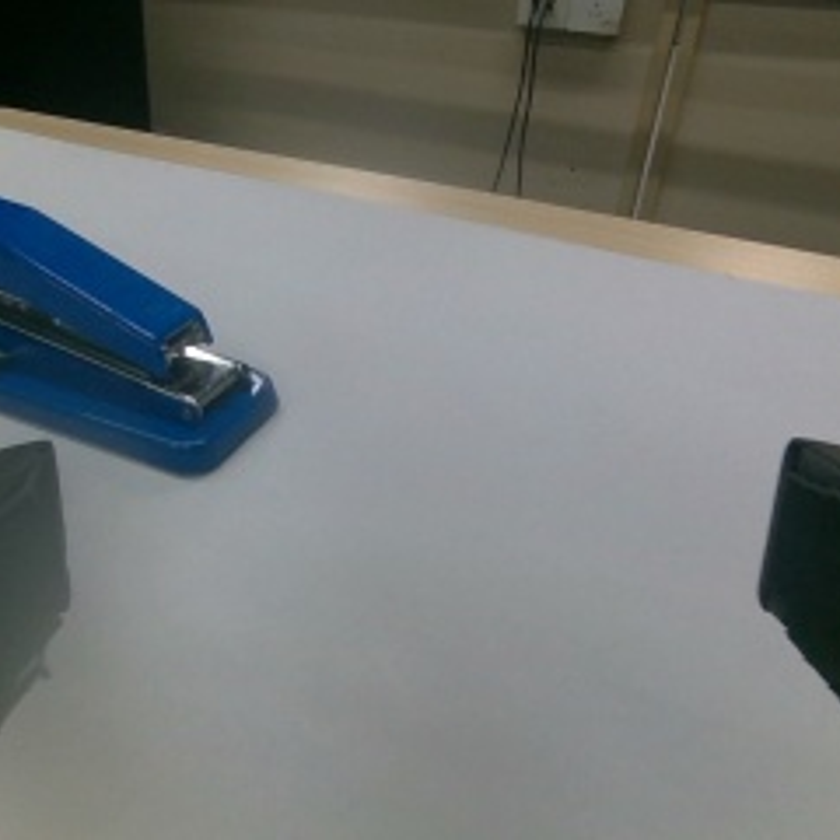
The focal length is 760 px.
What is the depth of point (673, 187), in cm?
136.7
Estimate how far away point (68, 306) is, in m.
0.23
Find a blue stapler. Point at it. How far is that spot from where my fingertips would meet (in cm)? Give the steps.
Where the fingertips would meet: pixel (405, 463), depth ≈ 11.2 cm
Blue stapler: pixel (61, 341), depth ≈ 24.7 cm
Forward = object depth − fingertip depth = 24.7 − 11.2 = 13.5 cm
Right of the fingertips ≈ -10.1 cm
Down from the fingertips ≈ -3.2 cm
Straight-line distance = √(forward² + right² + down²) = √(13.5² + (-10.1)² + (-3.2)²) = 17.2 cm
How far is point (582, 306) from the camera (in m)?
0.32
